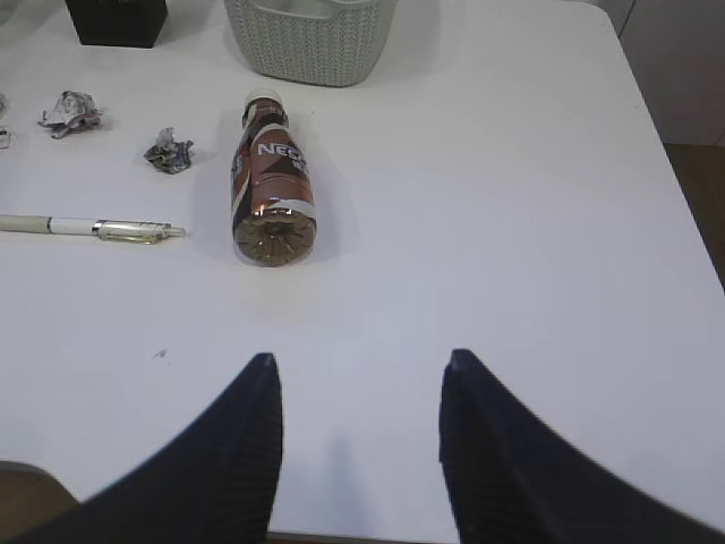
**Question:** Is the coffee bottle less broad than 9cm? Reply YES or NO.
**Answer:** YES

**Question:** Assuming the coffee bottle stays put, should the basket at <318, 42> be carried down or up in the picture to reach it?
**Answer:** down

